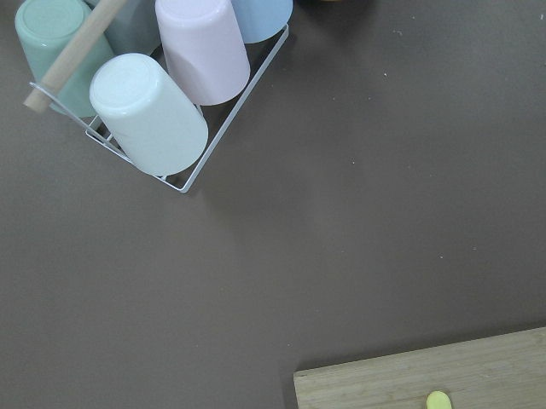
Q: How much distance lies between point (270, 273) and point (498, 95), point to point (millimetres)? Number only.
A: 321
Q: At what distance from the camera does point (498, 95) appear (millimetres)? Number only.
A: 442
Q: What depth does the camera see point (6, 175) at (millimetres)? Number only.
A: 452
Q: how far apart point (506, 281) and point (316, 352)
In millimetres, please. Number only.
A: 208
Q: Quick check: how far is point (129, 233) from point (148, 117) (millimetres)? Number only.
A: 183
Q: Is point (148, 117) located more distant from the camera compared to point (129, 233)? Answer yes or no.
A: no
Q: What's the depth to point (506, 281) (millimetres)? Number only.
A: 406
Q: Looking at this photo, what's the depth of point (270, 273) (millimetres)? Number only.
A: 419
